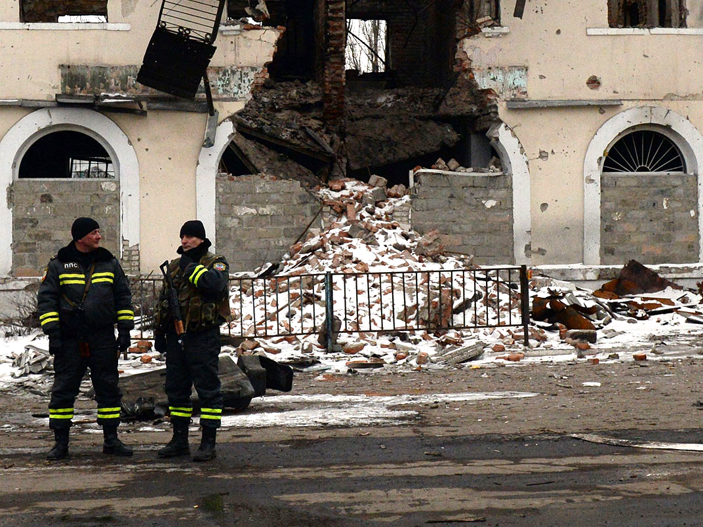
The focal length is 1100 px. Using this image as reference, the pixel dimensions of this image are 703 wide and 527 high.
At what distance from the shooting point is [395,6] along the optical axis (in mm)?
25298

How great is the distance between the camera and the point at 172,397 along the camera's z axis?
8.24 metres

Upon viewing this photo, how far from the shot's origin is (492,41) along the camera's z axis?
18.9 meters

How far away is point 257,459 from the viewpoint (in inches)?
321

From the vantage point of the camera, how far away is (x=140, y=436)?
30.5ft

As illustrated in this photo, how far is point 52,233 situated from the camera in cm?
1743

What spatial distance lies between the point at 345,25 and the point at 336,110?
151 cm

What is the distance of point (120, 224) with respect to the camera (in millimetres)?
17739

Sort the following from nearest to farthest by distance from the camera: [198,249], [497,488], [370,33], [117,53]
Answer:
[497,488], [198,249], [117,53], [370,33]

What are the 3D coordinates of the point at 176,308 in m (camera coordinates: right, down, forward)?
(-1.33, 0.34, 8.29)

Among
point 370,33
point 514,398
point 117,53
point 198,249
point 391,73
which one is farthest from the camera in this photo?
point 370,33

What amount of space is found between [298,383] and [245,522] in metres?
6.21

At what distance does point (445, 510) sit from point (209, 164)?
40.0 feet

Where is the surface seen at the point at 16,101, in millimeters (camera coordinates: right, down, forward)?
(-5410, -2606, 17170)

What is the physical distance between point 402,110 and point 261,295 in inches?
276

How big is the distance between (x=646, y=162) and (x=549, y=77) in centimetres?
238

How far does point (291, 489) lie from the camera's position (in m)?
7.08

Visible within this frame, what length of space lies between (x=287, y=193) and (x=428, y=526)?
12.6m

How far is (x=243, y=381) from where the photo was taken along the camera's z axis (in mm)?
10320

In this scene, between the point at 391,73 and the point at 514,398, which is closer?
the point at 514,398

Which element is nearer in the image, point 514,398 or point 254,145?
point 514,398

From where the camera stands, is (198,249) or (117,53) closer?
(198,249)

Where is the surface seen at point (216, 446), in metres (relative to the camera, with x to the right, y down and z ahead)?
(-1.07, 1.44, 8.63)
